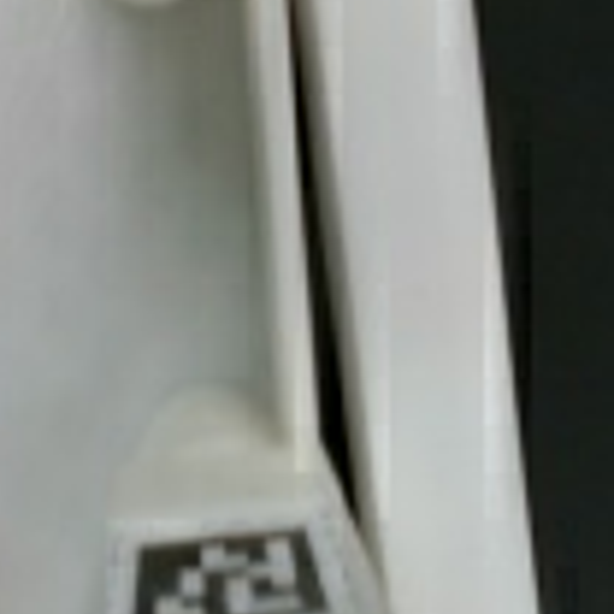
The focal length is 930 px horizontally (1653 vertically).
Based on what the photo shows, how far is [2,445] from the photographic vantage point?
151 millimetres

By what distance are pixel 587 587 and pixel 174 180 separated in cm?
8.1

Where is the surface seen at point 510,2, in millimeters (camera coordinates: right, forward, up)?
(32, 157, 27)

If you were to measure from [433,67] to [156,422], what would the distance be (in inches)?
2.22

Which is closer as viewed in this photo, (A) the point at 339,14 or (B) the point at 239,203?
(A) the point at 339,14

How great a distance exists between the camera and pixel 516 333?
0.161 meters

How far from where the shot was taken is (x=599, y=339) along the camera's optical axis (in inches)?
6.41

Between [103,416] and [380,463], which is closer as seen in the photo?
[380,463]

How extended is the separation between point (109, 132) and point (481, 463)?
0.065 m

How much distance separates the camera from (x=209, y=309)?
0.152 metres

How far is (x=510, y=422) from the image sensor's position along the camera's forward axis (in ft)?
0.434

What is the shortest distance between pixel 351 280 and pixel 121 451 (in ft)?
0.153

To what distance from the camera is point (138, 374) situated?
15.2cm

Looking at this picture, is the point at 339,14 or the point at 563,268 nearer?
the point at 339,14

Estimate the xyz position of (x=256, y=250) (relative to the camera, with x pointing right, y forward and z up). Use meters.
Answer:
(-0.008, 0.152, 0.005)

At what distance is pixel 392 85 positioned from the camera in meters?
0.126

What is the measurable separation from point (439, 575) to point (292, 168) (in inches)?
1.51

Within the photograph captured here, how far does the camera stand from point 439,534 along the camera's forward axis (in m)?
0.132

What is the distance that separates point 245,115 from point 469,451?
0.047 metres

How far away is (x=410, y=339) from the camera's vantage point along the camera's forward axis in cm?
13.0

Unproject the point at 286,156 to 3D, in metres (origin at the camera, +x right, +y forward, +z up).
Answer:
(-0.003, 0.127, 0.011)
